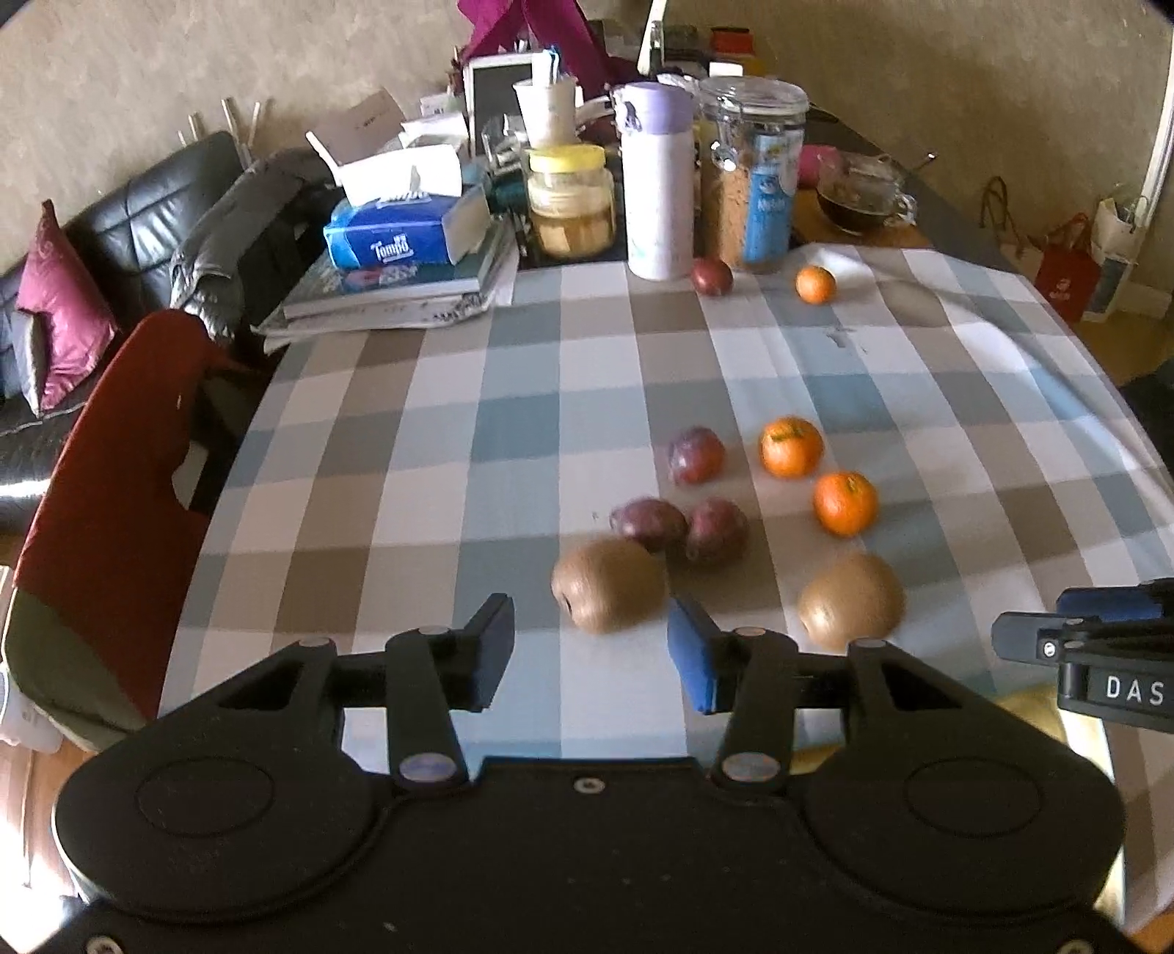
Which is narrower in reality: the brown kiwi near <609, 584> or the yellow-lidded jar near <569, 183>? the brown kiwi
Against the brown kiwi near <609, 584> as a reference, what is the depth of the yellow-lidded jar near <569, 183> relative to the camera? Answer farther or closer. farther
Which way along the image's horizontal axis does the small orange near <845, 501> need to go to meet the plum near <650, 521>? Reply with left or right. left
